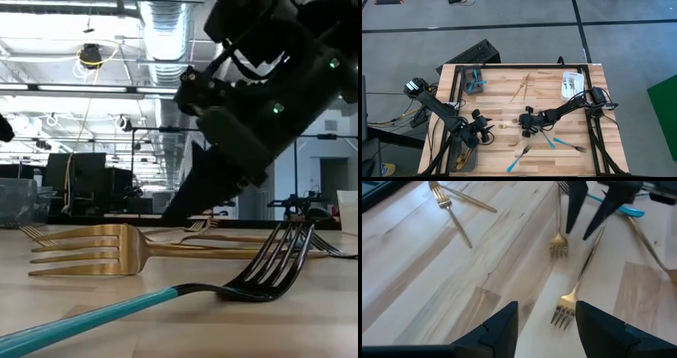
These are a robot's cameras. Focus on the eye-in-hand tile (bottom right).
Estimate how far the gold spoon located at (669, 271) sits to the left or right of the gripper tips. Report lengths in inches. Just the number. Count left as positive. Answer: -6.7
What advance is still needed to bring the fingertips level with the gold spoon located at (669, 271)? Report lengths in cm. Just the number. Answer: 12.8
